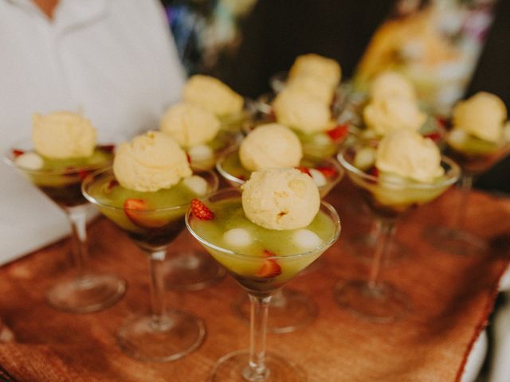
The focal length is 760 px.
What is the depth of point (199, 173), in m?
0.58
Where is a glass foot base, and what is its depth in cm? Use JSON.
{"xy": [161, 337], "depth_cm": 59.7}
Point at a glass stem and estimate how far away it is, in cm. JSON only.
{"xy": [157, 286], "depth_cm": 60.2}
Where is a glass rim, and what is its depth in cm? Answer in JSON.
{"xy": [275, 256], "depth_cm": 47.5}
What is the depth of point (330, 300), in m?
0.64
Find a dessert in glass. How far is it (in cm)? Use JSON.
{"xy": [152, 227], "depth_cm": 54.6}
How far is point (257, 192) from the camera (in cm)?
49.2
